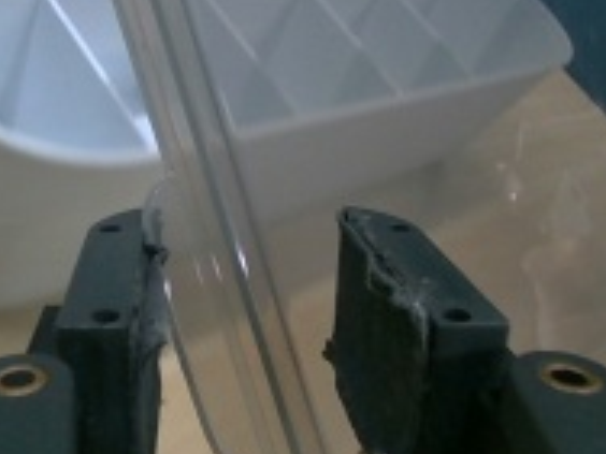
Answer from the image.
Along the viewing direction, how far away is the lid at <543, 230>? A rough figure will do.
Answer:
That's 21 cm.
Guess how far pixel <259, 152> is from the lens. A rough figure will do.
Answer:
It's roughly 15 cm from the lens.
what depth is pixel <456, 133> at
A rough figure will do.
Answer:
The depth is 20 cm.
The lid at <543, 230> to pixel <259, 152>, how far? A rough figure will do.
Answer:
10 cm or so.
Estimate how far from the lens pixel <136, 281> is. A rough figure will do.
Answer:
Somewhere near 8 cm.
Judging by depth only, is pixel <288, 236> nearer to the viewer than pixel <359, 284>? Return a boolean.
Answer:
false
Pixel <288, 236> to pixel <136, 281>, how far? A rough figure will do.
Answer:
I'd say 6 cm.
